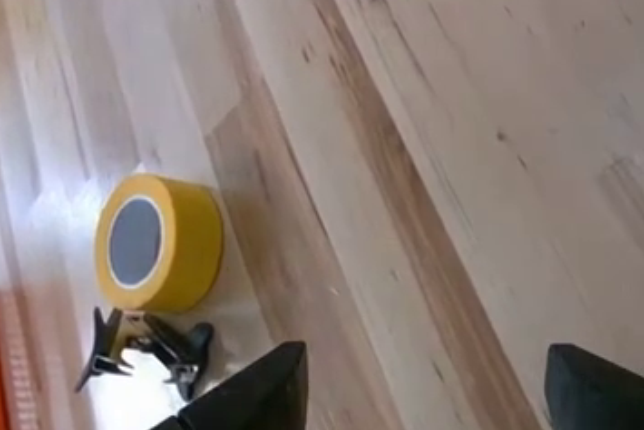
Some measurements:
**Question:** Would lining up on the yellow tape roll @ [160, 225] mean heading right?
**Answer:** Nope

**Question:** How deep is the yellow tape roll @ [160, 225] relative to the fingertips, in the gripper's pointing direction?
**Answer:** About 14.5cm

